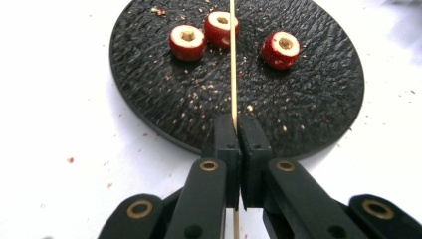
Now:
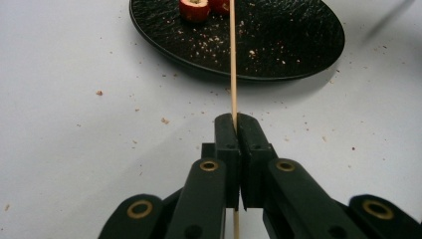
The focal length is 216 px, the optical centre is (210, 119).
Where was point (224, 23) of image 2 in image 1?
[223, 59]
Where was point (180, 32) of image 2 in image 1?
[168, 77]
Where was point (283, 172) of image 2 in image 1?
on the gripper
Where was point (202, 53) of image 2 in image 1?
[190, 111]
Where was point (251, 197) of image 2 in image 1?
on the gripper
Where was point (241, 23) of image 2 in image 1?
[243, 59]
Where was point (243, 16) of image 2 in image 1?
[247, 48]
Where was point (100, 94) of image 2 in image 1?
[70, 160]
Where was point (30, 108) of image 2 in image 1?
out of view
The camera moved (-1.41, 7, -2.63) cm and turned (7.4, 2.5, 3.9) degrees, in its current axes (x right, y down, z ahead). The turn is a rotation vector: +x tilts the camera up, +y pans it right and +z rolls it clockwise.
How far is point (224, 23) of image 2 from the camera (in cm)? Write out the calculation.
Same point in image 1: (223, 59)
Lens distortion: small
With the camera's turn undone = (223, 59) rotated by (-7.4, -2.5, -3.9) degrees = (210, 88)
Shift in y = 88 − 23 = 65 px
Pixels from centre = 88 − 119 = -31 px
Depth = (focal length × move down − pixels from centre × move ahead) / shift = (216 × 7 − (-31) × (-2.63)) / 65 = (1512 − 81.53) / 65 = 1430.47 / 65 = 22.0 cm
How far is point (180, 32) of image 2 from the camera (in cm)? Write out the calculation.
Same point in image 1: (168, 77)
Lens distortion: small
With the camera's turn undone = (168, 77) rotated by (-7.4, -2.5, -3.9) degrees = (157, 108)
Shift in y = 108 − 32 = 76 px
Pixels from centre = 108 − 119 = -11 px
Depth = (focal length × move down − pixels from centre × move ahead) / shift = (216 × 7 − (-11) × (-2.63)) / 76 = (1512 − 28.93) / 76 = 1483.07 / 76 = 19.5 cm
